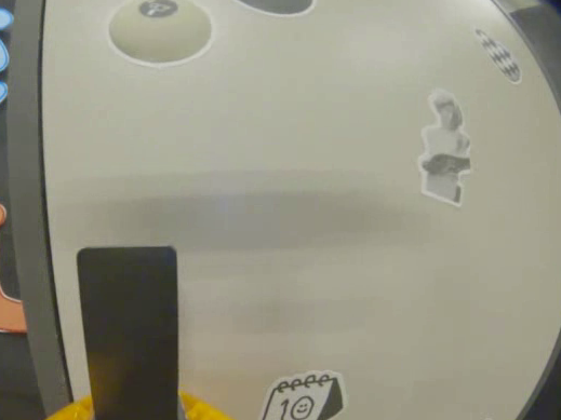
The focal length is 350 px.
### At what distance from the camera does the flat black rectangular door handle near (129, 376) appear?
91mm.

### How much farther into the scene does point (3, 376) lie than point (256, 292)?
331mm.

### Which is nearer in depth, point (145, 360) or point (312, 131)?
Point (145, 360).

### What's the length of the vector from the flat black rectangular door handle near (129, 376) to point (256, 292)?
58mm.

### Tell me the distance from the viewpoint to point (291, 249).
133mm.

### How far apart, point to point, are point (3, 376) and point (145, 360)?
688mm.

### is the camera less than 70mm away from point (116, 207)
No.

